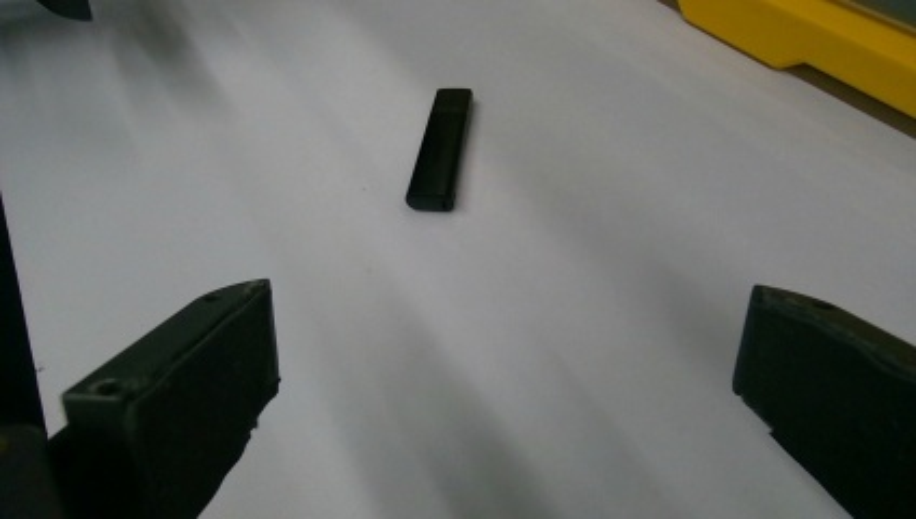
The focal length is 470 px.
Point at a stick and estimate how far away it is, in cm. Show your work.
Position in the image: (439, 150)
Endpoints: (422, 145), (460, 153)
Apparent size = √((460 − 422)² + (153 − 145)²) = 39 px
True size ≈ 1.6 cm
Distance = focal length × true size ÷ apparent size = 470 × 1.6 ÷ 39 = 19.3 cm
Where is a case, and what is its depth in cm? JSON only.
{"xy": [819, 37], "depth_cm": 17.7}
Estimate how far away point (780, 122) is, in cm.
18.3
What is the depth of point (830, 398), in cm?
7.0
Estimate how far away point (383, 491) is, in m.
0.132
